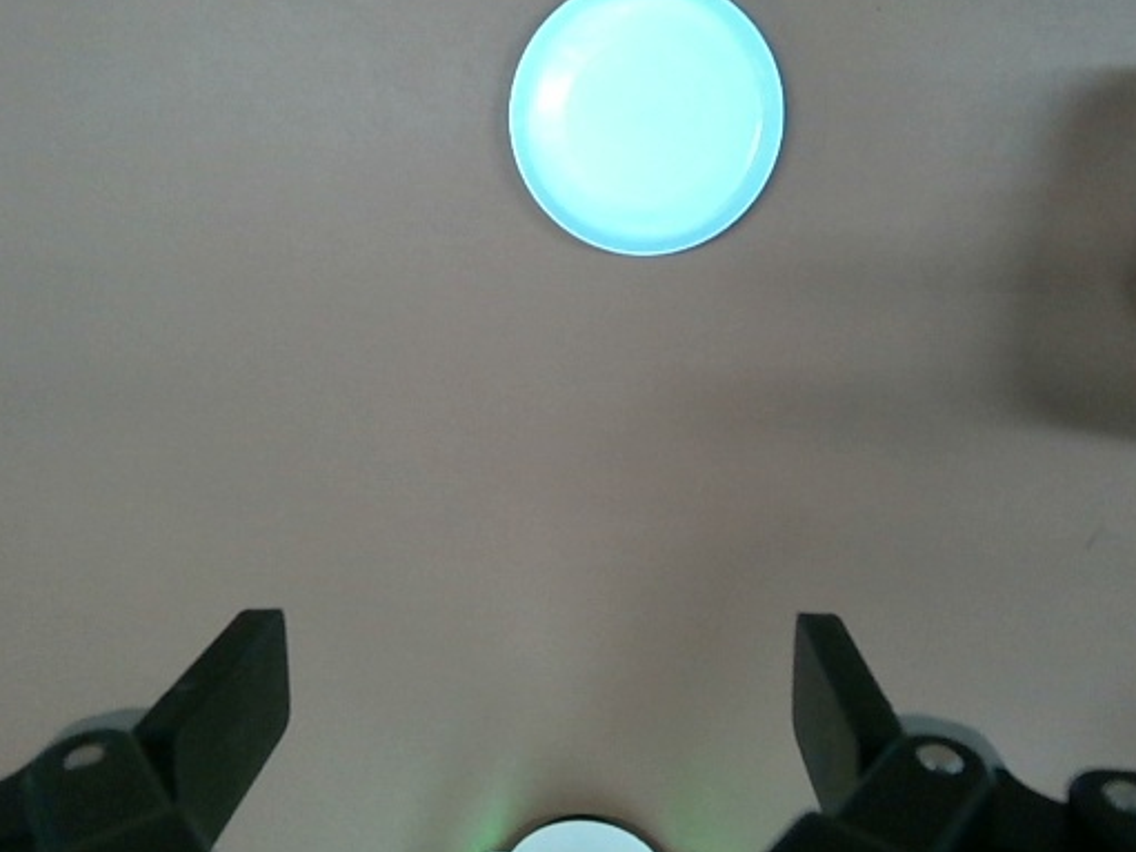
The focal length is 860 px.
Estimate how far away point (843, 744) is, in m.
0.12
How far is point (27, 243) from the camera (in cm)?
63.8
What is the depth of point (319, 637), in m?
0.69
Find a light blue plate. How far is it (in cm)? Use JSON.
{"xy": [648, 94], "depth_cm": 58.9}
